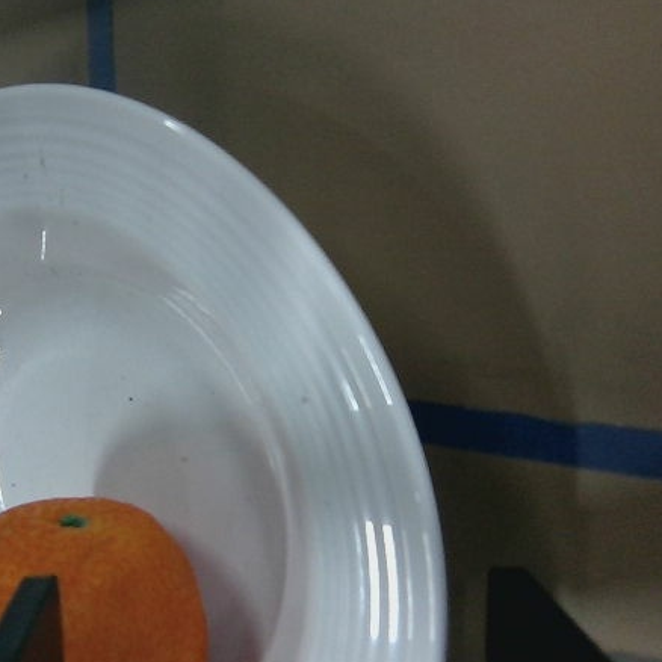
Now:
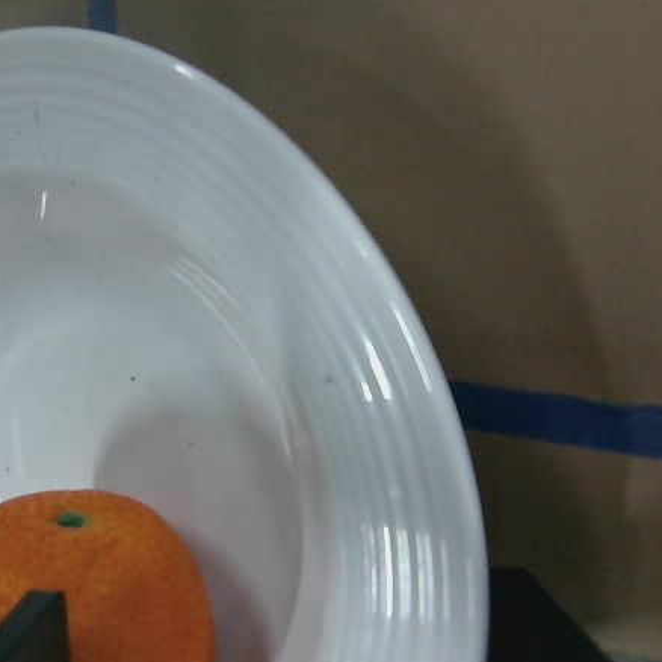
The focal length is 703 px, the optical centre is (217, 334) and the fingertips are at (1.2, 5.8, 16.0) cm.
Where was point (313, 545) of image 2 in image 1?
[296, 550]
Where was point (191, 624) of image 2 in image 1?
[180, 616]
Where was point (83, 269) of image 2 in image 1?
[84, 298]
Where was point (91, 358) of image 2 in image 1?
[92, 380]
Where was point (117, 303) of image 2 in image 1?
[115, 329]
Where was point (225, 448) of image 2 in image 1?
[216, 462]
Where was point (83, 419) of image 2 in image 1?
[85, 436]
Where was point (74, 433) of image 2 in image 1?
[76, 448]
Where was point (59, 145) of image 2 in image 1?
[62, 189]
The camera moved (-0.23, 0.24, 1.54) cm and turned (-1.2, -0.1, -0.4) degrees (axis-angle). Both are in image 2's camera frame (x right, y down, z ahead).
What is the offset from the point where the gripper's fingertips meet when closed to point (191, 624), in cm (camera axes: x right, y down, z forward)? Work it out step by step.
Same point in image 1: (180, 616)
Lens distortion: small, but the point shifts too little to triangulate reliably
Estimated depth ~ 15.7 cm
Right of the camera = (x - centre x) * depth / focal length = (191 - 217) * 15.7 / 703 = -0.6 cm
Down from the camera = (y - centre y) * depth / focal length = (624 - 334) * 15.7 / 703 = 6.5 cm
Offset = (right, down, depth) - fingertips = (-0.6, 6.5, 15.7) - (1.2, 5.8, 16.0) = (-1.8, 0.7, -0.3) cm
Between the fingers? yes
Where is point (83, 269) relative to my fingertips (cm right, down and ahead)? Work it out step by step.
Same point in image 1: (84, 298)
Lens distortion: small
With the camera's turn undone = (84, 298) rotated by (1.2, 0.1, 0.4) degrees = (85, 282)
Parallax in y = 282 - 269 = 13 px
Pixels from centre = 282 - 334 = -52 px
Depth = (focal length * move down - pixels from centre * move ahead) / parallax = (703 * 0.24 - (-52) * 1.54) / 13 = (168.72 - (-80.08)) / 13 = 248.8 / 13 = 19.1 cm
Right of the camera = (x - centre x) * depth / focal length = (83 - 217) * 19.1 / 703 = -3.6 cm
Down from the camera = (y - centre y) * depth / focal length = (269 - 334) * 19.1 / 703 = -1.8 cm
Offset = (right, down, depth) - fingertips = (-3.6, -1.8, 19.1) - (1.2, 5.8, 16.0) = (-4.8, -7.6, 3.1) cm
Between the fingers? no
